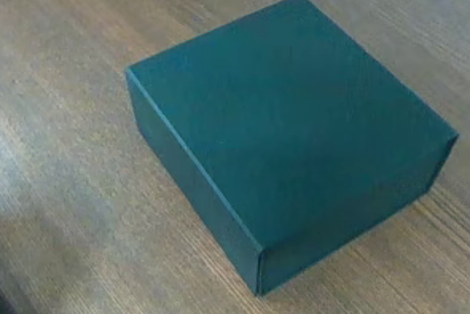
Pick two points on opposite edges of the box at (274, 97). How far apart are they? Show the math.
Physical size ~ 21.1 cm
Endpoints: (225, 27), (365, 229)
Size in pixels = sqrt((365 - 225)**2 + (229 - 27)**2) = 246 px
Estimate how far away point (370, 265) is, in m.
0.424
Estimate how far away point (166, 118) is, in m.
0.400
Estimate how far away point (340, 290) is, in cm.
41.3
